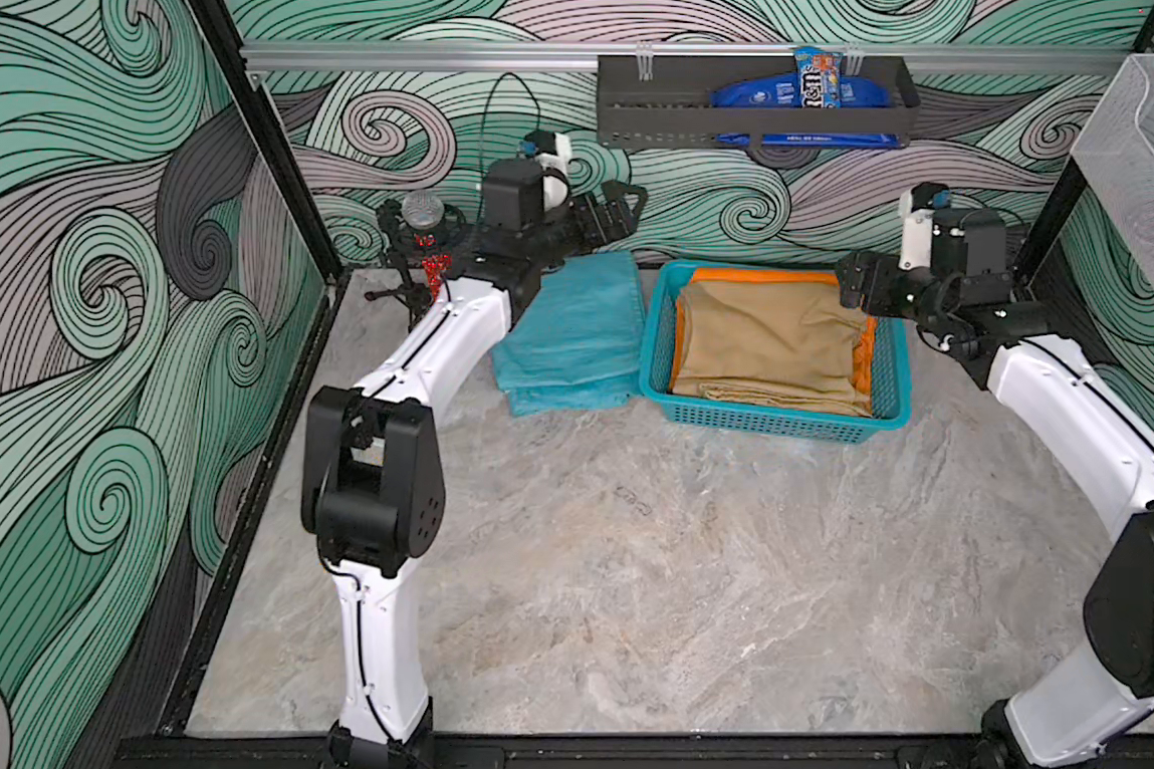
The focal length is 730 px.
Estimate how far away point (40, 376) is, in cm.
67.8
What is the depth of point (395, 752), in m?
0.636
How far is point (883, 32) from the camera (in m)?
0.968
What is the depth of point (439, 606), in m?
0.873
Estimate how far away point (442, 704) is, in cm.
80.9
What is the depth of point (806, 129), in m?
0.910
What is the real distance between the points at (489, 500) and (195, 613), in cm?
38.1
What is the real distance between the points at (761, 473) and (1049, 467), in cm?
39.1
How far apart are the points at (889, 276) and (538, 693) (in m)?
0.598
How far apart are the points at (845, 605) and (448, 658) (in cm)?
46.8
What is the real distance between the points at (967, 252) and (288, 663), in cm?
84.7
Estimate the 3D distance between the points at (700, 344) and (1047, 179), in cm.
62.8
